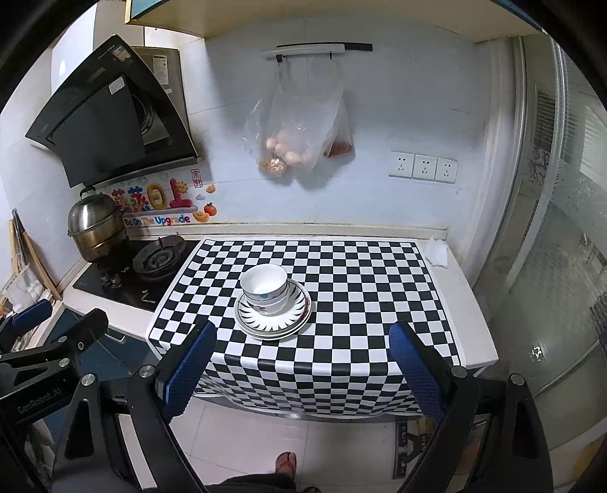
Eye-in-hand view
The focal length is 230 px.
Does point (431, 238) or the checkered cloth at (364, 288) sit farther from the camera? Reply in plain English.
In this photo, of point (431, 238) and the checkered cloth at (364, 288), the more distant one is point (431, 238).
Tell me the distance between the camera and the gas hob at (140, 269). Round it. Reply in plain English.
From the lens, the gas hob at (140, 269) is about 28 in away.
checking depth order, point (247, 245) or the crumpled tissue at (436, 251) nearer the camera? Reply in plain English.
Measured from the camera, the closer of point (247, 245) and the crumpled tissue at (436, 251) is the crumpled tissue at (436, 251).
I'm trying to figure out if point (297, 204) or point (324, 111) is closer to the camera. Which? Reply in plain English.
Weighing point (297, 204) against point (324, 111) for camera distance, the nearer is point (324, 111).
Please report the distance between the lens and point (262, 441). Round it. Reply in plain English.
The photo places point (262, 441) at a depth of 35 in.
